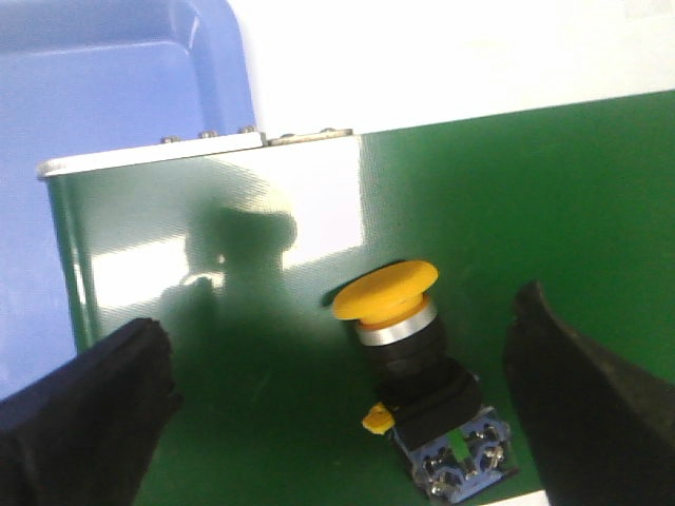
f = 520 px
Q1. Find the distance between the button at <406, 342> and the camera. Answer in a sentence.
A1. Seen from the camera, the button at <406, 342> lies at a depth of 181 mm.

Q2. Give the depth of the blue tray at <107, 95> relative to the camera. Answer in a sentence.
A2. Relative to the camera, the blue tray at <107, 95> sits at a depth of 247 mm.

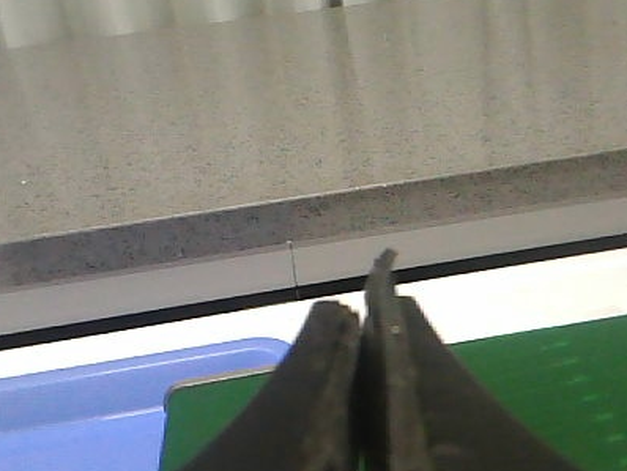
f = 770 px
Q3. Find the distance between the point at <552, 304> and the camera. Answer in a sentence.
A3. Seen from the camera, the point at <552, 304> lies at a depth of 592 mm.

Q4. Give the depth of the point at <235, 197> relative to the camera. Answer in a sentence.
A4. Relative to the camera, the point at <235, 197> sits at a depth of 613 mm.

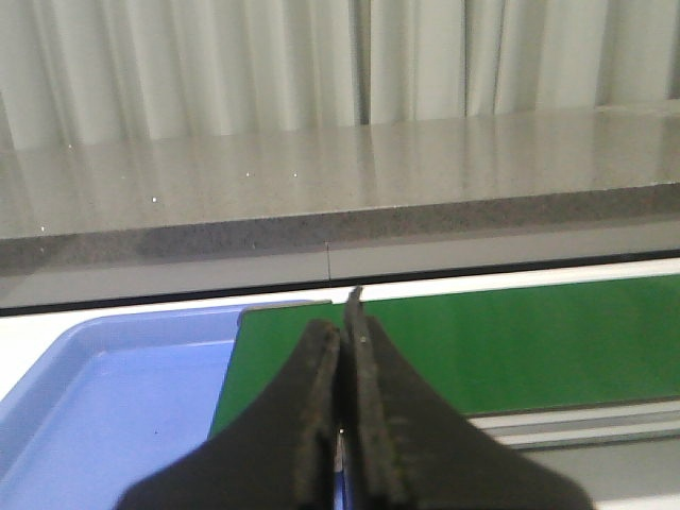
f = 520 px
Q5. Find the distance between the blue tray at <106, 394> and the camera. Answer in a sentence.
A5. Seen from the camera, the blue tray at <106, 394> lies at a depth of 457 mm.

Q6. Give the depth of the point at <402, 391> relative to the camera. Answer in a sentence.
A6. Relative to the camera, the point at <402, 391> sits at a depth of 84 mm.

